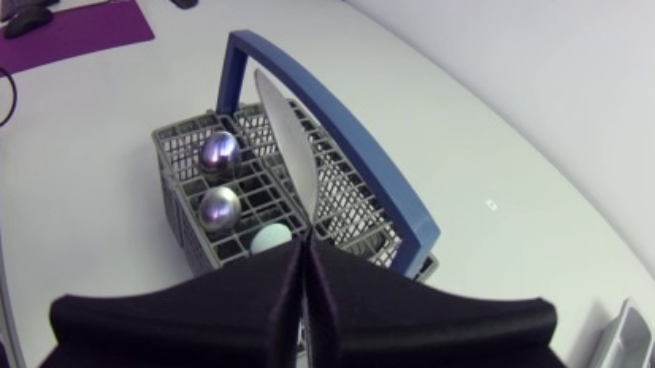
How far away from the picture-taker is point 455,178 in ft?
1.76

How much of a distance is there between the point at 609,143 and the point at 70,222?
87.9 centimetres

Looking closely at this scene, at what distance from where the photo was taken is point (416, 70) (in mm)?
752

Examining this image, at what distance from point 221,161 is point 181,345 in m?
0.24

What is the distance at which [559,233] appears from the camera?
0.52 metres

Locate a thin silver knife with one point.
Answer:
(287, 154)

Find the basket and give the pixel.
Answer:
(232,186)

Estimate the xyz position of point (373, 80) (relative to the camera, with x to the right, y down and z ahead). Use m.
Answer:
(0.090, -0.198, 0.670)

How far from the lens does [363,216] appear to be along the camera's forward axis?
0.29m

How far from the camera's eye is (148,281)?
1.029 feet

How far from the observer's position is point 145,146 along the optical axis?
0.42 m

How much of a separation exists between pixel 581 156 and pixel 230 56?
696 mm

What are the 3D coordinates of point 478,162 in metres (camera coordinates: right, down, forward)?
(0.259, -0.033, 0.582)

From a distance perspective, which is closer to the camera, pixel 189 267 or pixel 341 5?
pixel 189 267

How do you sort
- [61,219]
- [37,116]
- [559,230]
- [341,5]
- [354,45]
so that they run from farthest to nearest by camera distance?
[341,5], [354,45], [559,230], [37,116], [61,219]

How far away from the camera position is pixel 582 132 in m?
0.59

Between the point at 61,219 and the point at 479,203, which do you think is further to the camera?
the point at 479,203

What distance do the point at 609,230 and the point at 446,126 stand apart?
1.371ft

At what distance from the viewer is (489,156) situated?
60.3 cm
